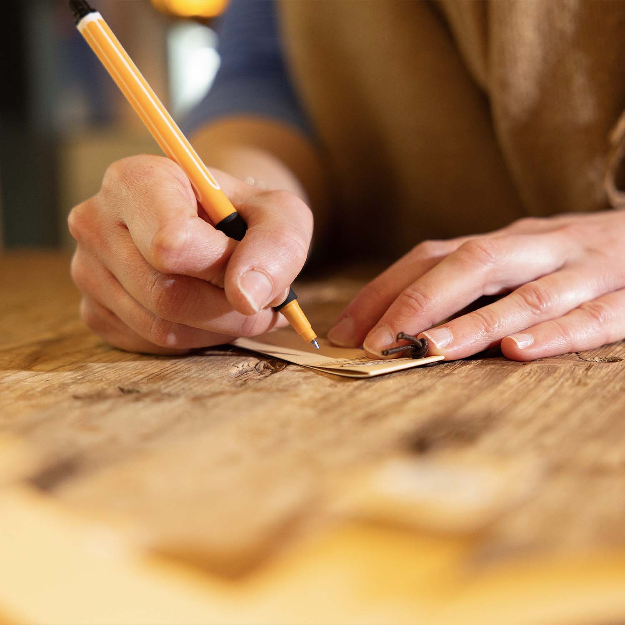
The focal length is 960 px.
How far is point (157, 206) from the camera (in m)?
0.287
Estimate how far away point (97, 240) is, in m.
0.313
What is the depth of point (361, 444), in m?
0.233
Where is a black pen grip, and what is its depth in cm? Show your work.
Location: (237, 233)
Opposite edges: (226, 217), (287, 303)
Size in the image = sqrt((287 - 226)**2 + (303 - 217)**2) = 105 px
Real size ~ 3.3 cm
Depth = focal length * real size / size in the image = 960 * 3.3 / 105 = 30.2 cm
